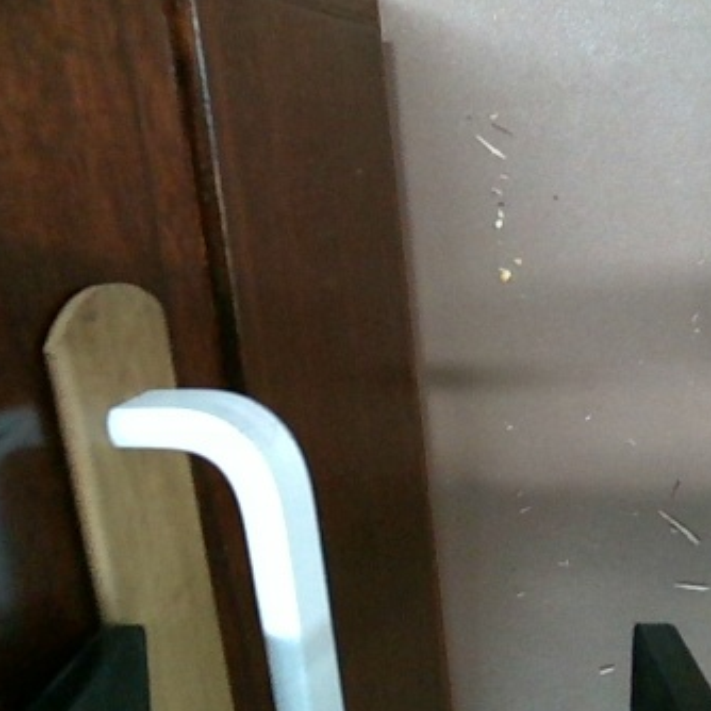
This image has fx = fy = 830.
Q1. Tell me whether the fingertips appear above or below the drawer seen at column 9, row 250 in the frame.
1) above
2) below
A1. 2

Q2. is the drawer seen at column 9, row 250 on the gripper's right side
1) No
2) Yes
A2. 1

